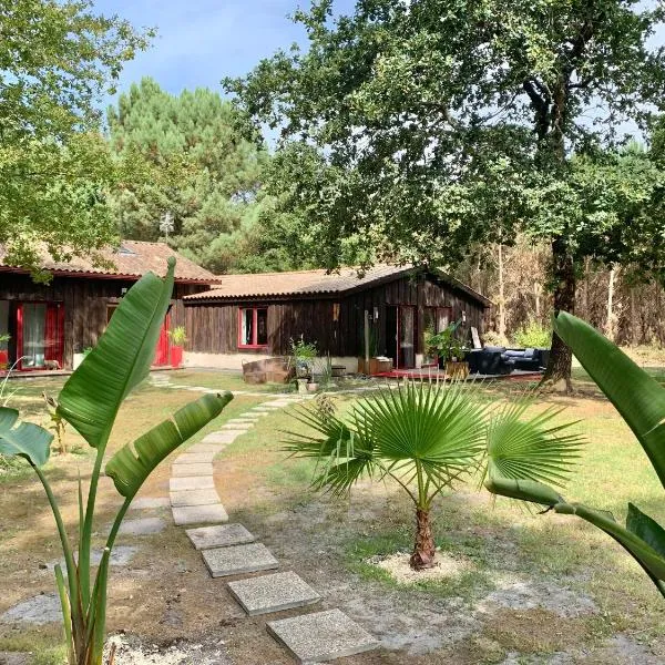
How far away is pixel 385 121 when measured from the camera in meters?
13.3

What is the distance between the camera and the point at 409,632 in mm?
3861

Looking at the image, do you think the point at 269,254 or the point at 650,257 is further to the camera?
the point at 269,254

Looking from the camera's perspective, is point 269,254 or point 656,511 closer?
point 656,511

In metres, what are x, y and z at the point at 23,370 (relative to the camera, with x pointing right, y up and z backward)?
(-9.90, -1.23, -20.23)

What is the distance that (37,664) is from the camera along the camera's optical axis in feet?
11.3

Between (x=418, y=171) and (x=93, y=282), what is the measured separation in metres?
13.0

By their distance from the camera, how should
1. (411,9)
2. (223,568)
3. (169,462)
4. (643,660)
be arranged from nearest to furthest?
1. (643,660)
2. (223,568)
3. (169,462)
4. (411,9)

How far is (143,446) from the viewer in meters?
2.75

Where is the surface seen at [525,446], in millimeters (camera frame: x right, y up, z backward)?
(1267, -744, -4133)

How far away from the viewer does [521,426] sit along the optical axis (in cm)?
414

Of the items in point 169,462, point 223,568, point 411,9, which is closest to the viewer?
point 223,568

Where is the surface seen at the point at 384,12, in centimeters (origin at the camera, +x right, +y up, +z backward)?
(116, 720, -1420)

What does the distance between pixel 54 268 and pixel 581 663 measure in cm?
1979

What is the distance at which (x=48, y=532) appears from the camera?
571 centimetres

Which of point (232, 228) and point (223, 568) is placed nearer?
point (223, 568)

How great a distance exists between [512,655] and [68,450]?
761 centimetres

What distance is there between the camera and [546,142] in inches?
508

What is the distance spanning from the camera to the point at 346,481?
448 cm

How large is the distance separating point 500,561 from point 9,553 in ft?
13.1

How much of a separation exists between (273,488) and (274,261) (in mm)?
29519

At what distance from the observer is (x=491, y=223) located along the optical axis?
562 inches

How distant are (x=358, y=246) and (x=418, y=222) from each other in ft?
9.60
